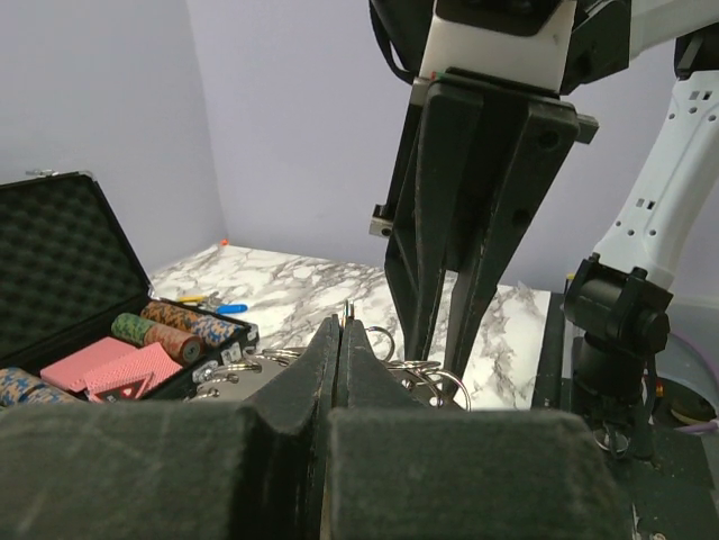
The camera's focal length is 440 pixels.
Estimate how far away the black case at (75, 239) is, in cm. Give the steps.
True size ≈ 25.4 cm
Edge pixels: (75, 172), (75, 351)
Size in the image = 351 - 172 = 179 px
Depth = focal length * true size / size in the image = 440 * 25.4 / 179 = 62.4 cm
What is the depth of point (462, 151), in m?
0.174
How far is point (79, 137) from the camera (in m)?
0.697
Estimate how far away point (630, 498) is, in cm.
36.5
